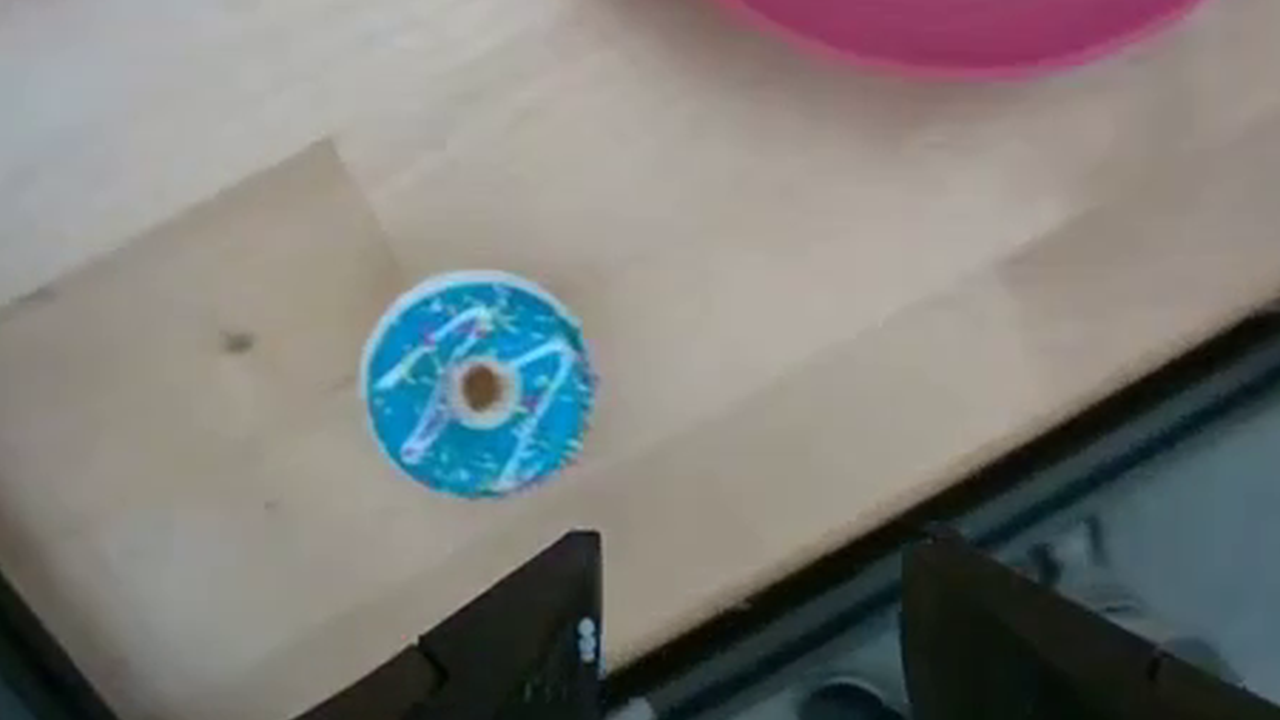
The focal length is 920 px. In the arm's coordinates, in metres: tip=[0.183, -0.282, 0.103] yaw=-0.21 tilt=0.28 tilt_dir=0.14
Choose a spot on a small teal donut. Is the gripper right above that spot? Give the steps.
Small teal donut: pixel (473, 385)
Where the gripper would land: (573, 393)
Gap right in the image ≈ -0.021 m
Gap up in the image ≈ 0.003 m
Image right, in the arm's axes = (cos(yaw), sin(yaw)) = (cos(-0.21), sin(-0.21)) = (0.978, -0.208)
Image up, in the arm's axes = (-sin(yaw), cos(yaw)) = (0.208, 0.978)
Move = gap right × image right + gap up × image up = -0.021 × (0.978, -0.208) + 0.003 × (0.208, 0.978) = (-0.020, 0.007) m
Target = tip + move = (0.183, -0.282) + (-0.020, 0.007) = (0.163, -0.275) m
Length of the move = √((-0.020)² + 0.007²) = 0.021 m
Lined up (within 0.02 m)? 0.021 ≥ 0.02, so no
